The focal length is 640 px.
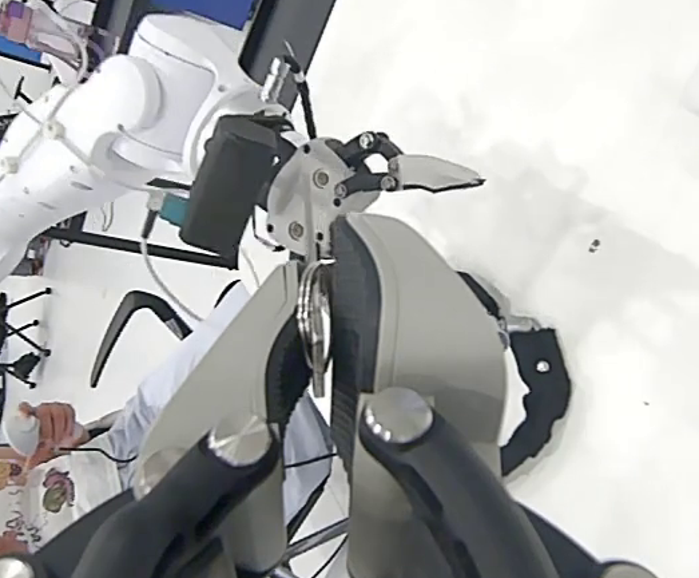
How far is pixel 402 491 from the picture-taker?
0.271ft

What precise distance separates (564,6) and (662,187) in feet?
0.57

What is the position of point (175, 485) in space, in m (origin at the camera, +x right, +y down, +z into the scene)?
(-0.022, 0.025, 0.080)

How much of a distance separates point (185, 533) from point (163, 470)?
13 millimetres

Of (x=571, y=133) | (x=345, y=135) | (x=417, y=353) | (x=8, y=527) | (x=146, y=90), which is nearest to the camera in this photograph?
(x=417, y=353)

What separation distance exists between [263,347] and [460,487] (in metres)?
0.04

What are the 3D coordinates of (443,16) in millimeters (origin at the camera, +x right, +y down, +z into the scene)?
(85, -257, 589)

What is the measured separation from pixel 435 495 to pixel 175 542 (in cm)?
3.1

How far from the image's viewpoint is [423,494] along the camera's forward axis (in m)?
0.08

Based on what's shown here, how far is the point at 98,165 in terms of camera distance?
456mm

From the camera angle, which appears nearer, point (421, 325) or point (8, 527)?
point (421, 325)

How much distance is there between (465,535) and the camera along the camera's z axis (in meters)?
0.07

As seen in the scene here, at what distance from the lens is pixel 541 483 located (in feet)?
1.44

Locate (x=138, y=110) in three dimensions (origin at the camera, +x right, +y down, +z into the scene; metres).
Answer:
(-0.144, -0.119, 0.418)

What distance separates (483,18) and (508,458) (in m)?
0.37

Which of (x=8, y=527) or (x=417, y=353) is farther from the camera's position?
(x=8, y=527)

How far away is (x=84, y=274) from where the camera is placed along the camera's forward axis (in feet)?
13.24

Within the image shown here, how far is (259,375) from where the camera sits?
101 millimetres

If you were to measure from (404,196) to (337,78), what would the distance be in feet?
0.69

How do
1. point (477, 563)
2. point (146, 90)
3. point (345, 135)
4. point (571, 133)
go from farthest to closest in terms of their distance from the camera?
point (345, 135), point (571, 133), point (146, 90), point (477, 563)

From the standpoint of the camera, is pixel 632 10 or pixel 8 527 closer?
pixel 632 10

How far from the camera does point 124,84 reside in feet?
1.38

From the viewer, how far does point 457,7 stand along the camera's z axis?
1.878ft
